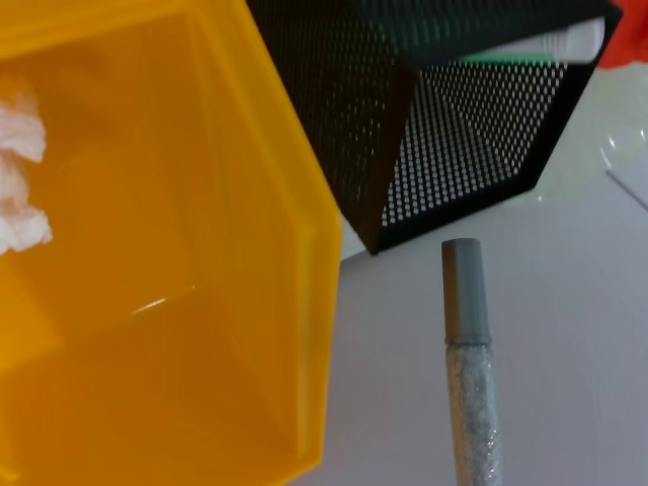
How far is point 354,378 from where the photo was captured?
36.1 centimetres

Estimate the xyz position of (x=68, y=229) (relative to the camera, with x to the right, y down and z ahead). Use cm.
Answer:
(-11.3, -0.6, 26.5)

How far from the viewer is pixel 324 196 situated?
15.2 cm

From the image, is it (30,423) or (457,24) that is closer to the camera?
(457,24)

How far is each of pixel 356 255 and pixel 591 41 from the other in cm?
26.0

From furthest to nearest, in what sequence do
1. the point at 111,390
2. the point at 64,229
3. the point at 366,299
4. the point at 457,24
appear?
the point at 366,299 → the point at 111,390 → the point at 64,229 → the point at 457,24

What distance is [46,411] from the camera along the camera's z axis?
0.988 feet

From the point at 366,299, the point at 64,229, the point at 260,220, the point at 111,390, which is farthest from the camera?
the point at 366,299

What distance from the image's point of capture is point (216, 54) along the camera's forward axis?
0.154 metres

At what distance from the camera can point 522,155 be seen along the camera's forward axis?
21.9 centimetres

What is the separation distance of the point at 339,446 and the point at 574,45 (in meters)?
0.241

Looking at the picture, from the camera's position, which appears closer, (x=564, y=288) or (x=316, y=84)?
(x=316, y=84)

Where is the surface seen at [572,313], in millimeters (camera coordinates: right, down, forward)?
(152, 44, 389)

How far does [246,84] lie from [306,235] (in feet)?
0.132

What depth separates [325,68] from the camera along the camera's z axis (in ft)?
0.589

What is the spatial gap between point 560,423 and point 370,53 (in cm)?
26.8

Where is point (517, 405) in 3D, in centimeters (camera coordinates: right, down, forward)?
(10.6, 9.2, 35.1)

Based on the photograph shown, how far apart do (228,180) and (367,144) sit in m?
0.049

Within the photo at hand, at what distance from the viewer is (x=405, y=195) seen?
0.211 metres

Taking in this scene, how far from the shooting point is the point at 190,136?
21.4 centimetres

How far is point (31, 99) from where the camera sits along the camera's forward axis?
18.2 centimetres

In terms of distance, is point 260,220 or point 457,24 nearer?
point 457,24
